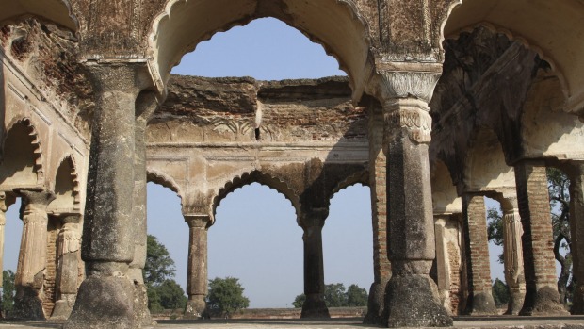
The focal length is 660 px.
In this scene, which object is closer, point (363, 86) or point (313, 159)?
point (363, 86)

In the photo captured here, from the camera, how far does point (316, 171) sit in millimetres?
15750

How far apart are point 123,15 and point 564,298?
21058 millimetres

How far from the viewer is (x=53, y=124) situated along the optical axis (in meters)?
13.0

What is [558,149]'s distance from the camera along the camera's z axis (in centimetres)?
1073

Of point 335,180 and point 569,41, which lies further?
point 335,180

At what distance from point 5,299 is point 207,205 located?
39147 millimetres

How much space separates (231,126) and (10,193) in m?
5.41

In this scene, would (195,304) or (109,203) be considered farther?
(195,304)

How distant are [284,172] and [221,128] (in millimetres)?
1910

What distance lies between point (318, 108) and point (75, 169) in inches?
230

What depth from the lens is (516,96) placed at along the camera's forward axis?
10852mm

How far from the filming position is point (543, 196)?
34.5 ft

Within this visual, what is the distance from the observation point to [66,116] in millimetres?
13789

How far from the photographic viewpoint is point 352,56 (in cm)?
811

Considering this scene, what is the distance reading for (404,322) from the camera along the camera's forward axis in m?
6.22

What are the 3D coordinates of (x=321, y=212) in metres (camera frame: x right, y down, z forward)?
(0.69, 1.12, 15.31)

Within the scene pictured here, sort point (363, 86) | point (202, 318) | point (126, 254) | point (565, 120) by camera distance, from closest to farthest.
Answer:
1. point (126, 254)
2. point (363, 86)
3. point (565, 120)
4. point (202, 318)

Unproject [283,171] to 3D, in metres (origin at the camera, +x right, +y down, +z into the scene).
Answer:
(-0.21, 0.16, 15.70)

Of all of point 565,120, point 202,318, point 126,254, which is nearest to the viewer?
point 126,254

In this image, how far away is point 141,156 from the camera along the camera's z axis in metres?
7.60

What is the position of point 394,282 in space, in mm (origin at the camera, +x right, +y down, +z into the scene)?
(1006, 1159, 6453)

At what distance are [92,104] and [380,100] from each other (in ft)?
29.5
